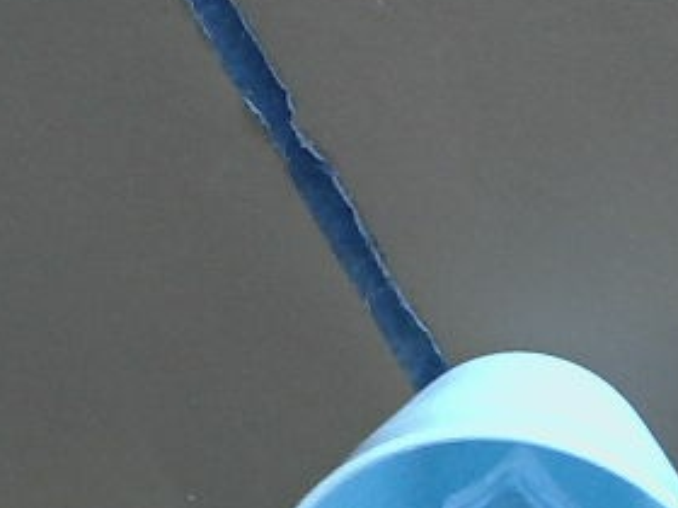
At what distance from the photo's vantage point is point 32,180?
261 millimetres

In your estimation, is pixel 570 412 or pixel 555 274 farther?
pixel 555 274

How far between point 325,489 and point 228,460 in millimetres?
100

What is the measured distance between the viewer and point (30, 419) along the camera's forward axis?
0.272m

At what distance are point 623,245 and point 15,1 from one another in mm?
146

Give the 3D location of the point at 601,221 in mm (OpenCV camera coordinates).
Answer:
(55, -7, 234)

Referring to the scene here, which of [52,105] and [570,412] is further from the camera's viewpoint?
[52,105]

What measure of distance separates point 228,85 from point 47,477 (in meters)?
0.105

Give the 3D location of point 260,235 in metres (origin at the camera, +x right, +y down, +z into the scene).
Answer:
(-0.018, -0.004, 0.251)

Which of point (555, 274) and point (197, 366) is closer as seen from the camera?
point (555, 274)

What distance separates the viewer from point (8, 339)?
27.0 cm

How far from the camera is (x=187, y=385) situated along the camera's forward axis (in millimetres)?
262

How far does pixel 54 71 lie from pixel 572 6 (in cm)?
11.7

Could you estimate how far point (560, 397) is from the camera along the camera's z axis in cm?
20.3

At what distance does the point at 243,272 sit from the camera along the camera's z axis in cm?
25.4

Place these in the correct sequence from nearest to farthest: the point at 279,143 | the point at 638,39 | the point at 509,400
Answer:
1. the point at 509,400
2. the point at 638,39
3. the point at 279,143

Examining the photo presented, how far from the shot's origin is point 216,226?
253 mm

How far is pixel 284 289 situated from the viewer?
25.2 centimetres

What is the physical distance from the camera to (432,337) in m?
0.247

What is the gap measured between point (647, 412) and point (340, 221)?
7.7cm

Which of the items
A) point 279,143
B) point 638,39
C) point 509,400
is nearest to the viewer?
point 509,400

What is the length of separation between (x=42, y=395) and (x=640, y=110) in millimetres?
153

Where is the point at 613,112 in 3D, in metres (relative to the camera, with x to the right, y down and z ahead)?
(0.057, -0.029, 0.230)
